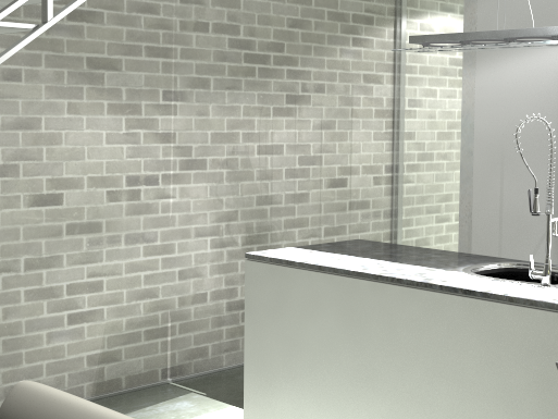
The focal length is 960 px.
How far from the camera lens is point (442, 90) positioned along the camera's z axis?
7.18 meters

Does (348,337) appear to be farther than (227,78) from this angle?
No

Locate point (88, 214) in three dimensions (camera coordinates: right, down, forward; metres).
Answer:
(-1.11, 0.03, 5.66)

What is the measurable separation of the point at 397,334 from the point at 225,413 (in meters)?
1.59

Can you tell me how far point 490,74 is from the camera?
6119 mm

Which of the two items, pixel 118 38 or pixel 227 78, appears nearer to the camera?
pixel 118 38

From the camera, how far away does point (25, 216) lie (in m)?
5.37

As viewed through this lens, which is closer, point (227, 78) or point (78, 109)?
point (78, 109)

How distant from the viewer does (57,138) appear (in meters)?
5.47

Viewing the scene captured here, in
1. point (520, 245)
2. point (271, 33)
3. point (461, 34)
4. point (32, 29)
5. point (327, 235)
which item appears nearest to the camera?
point (32, 29)

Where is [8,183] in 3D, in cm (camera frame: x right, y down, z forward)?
(-148, -14, 528)

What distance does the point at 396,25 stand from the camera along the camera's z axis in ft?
24.5

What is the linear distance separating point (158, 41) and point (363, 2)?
6.42ft

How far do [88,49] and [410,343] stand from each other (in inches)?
102

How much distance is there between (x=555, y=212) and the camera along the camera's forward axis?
5.85 meters

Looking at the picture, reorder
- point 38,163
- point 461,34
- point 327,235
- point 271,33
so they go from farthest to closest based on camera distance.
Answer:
point 327,235
point 271,33
point 38,163
point 461,34

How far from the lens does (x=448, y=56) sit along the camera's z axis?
280 inches

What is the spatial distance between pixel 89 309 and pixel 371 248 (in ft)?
5.65

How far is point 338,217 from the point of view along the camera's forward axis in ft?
23.5

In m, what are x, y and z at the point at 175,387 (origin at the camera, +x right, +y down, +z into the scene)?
(-0.64, 1.11, 6.05)

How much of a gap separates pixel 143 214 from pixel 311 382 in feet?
5.72

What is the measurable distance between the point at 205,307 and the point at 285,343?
1.56m

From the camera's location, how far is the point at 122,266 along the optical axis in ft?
19.2
